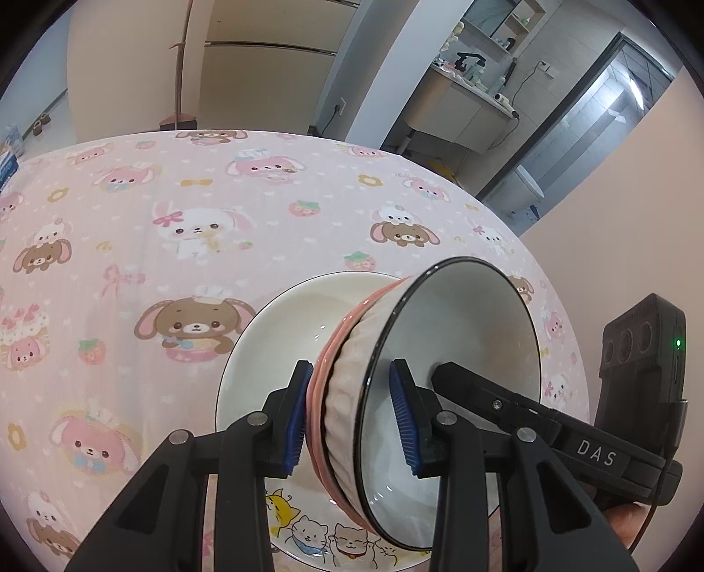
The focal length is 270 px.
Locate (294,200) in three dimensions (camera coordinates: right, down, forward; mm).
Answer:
(-61, -102, 268)

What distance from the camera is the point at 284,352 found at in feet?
0.539

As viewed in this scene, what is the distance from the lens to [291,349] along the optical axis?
0.552 ft

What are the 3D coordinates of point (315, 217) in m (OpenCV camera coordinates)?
(-0.037, -0.081, 0.268)

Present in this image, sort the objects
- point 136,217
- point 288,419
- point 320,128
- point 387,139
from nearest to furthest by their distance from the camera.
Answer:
point 288,419, point 136,217, point 320,128, point 387,139

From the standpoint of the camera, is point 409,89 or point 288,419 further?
point 409,89

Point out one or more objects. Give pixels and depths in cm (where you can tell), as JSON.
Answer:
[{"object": "pink cartoon-animal tablecloth", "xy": [176, 247], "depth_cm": 19.5}, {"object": "white plate", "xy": [264, 343], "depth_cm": 15.2}, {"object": "washbasin counter", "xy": [467, 97], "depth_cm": 112.3}, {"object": "plain wall", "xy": [616, 229]}]

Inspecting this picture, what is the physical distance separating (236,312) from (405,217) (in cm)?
23.2

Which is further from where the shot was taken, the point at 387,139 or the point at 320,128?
the point at 387,139

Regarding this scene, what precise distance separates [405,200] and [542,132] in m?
1.931

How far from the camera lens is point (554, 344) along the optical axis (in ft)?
1.112

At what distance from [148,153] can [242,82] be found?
33.71 inches

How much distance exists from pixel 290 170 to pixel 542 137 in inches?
82.10

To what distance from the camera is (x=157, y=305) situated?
0.168m

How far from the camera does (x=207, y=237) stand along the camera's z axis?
21.1 cm

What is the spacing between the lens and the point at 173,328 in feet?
0.546

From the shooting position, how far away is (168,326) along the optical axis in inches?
6.52

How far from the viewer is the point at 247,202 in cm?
24.5
